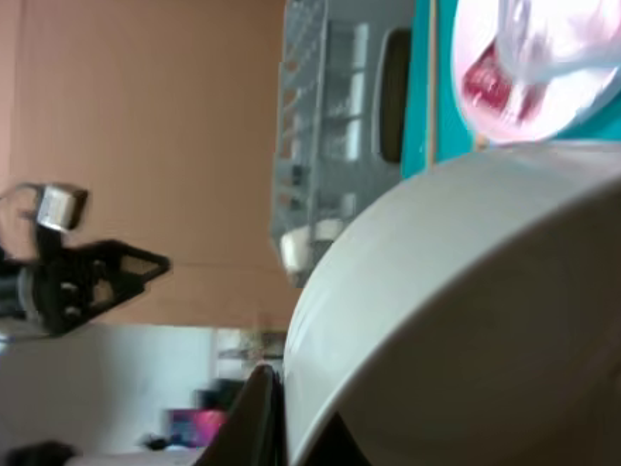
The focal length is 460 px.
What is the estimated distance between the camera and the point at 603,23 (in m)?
0.245

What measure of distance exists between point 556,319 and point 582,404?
0.029 meters

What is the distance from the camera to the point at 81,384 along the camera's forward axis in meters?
3.276

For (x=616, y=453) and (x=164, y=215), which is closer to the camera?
(x=616, y=453)

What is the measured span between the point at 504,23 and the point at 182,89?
80.0 centimetres

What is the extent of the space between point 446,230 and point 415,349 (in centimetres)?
6.4

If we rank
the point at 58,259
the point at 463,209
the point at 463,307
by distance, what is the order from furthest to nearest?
the point at 58,259
the point at 463,307
the point at 463,209

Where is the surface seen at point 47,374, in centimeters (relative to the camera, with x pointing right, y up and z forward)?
(-191.6, -103.4, 322.1)

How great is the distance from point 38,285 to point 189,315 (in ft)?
2.189

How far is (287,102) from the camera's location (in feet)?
3.142

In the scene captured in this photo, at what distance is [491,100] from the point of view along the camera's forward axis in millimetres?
328

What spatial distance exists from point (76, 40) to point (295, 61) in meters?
0.472

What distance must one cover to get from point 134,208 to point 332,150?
0.634 m

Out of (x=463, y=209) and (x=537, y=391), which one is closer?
(x=463, y=209)

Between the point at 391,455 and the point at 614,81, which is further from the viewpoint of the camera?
the point at 614,81

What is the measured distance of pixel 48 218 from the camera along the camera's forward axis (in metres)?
0.412

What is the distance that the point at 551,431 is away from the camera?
0.145 metres

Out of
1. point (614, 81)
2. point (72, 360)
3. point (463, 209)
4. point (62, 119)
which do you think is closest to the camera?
point (463, 209)

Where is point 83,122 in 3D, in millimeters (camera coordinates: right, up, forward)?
(-492, 240, 958)

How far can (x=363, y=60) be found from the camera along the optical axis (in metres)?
0.507

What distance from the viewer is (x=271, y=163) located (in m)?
1.037

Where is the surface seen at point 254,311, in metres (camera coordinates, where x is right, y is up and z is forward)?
(-0.132, -0.183, 1.072)

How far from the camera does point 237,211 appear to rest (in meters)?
1.038
